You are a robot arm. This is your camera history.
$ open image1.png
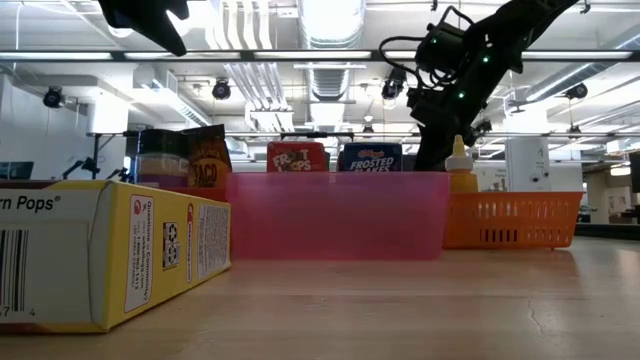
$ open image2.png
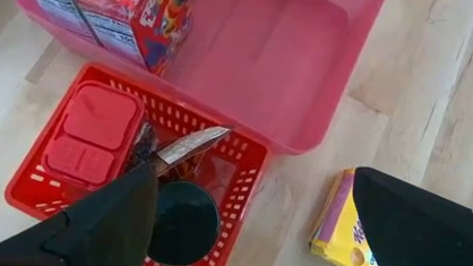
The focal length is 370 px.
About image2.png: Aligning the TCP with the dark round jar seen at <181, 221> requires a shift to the left.
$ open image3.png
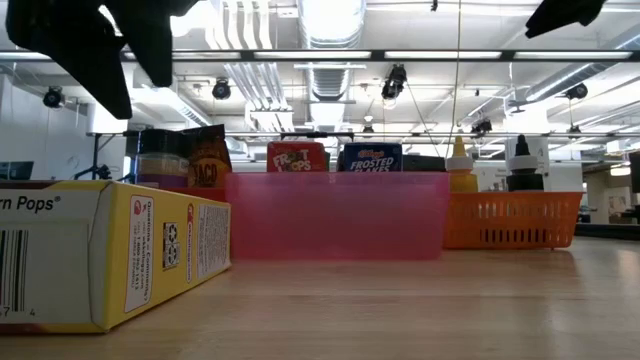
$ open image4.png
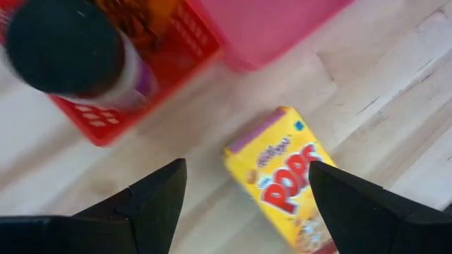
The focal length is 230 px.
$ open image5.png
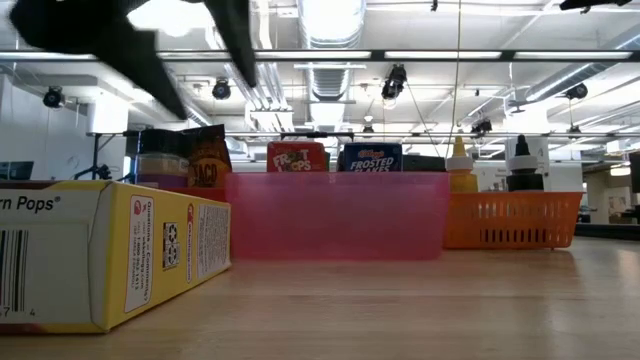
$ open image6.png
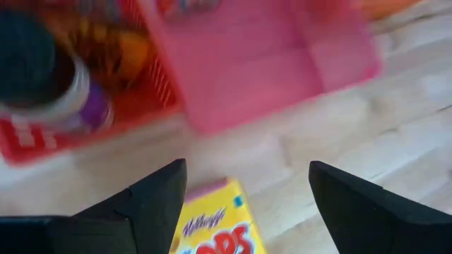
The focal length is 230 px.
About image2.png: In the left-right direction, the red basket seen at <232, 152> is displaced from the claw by 4 millimeters to the left.
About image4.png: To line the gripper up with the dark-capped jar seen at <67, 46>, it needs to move 76 millimeters to the left.
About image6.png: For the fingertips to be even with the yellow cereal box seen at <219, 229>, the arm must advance 39 millimeters.
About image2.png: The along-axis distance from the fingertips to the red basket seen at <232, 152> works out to 170 millimeters.
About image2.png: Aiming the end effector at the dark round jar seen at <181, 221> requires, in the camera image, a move down.
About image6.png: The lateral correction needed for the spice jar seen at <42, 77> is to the left.
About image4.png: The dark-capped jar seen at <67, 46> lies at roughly 93 millimeters from the camera.
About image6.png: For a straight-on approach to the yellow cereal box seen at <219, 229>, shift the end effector 16 millimeters to the left and 75 millimeters down.
